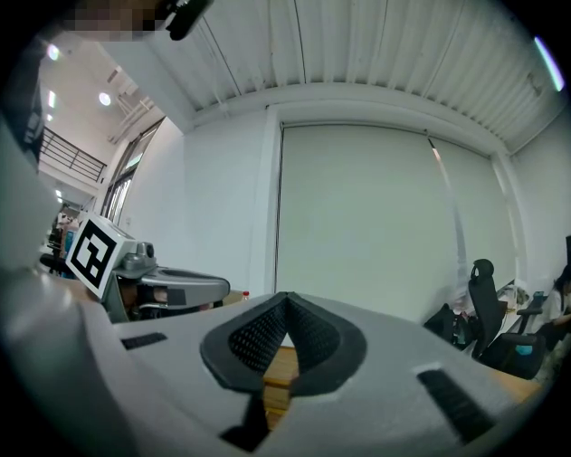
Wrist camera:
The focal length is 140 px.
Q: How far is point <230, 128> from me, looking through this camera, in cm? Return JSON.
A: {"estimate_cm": 121.7}
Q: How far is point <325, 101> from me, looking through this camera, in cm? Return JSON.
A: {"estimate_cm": 105.5}
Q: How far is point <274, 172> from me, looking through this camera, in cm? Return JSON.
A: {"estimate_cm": 105.7}
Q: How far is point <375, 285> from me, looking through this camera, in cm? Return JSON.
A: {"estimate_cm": 85.3}
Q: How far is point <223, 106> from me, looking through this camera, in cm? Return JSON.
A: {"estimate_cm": 111.8}
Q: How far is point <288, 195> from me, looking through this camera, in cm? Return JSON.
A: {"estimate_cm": 110.0}
